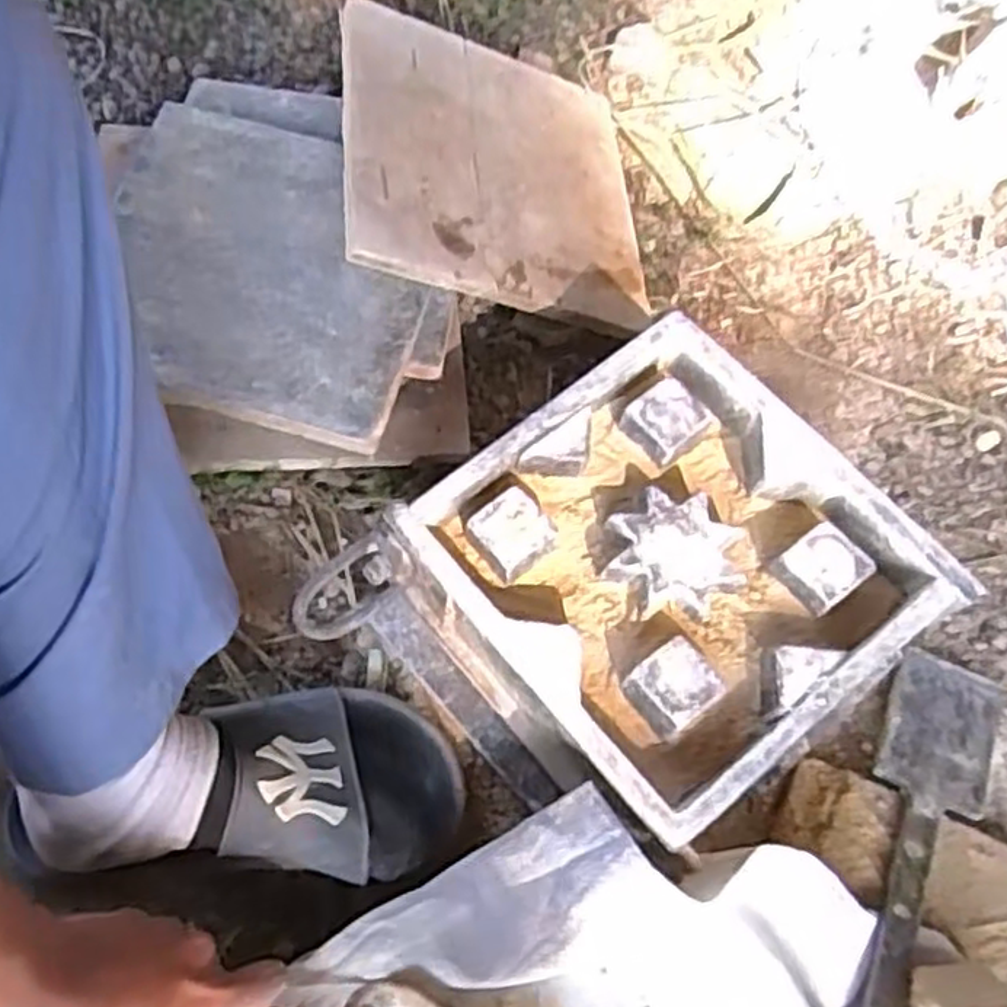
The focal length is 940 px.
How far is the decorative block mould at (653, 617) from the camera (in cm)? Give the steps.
Opposite edges: (506, 725), (836, 449)
Real span ~ 24.5 cm
Span in the image = sqrt((836 - 506)**2 + (725 - 449)**2) = 430 px
Distance = focal length * real span / span in the image = 940 * 24.5 / 430 = 53.6 cm
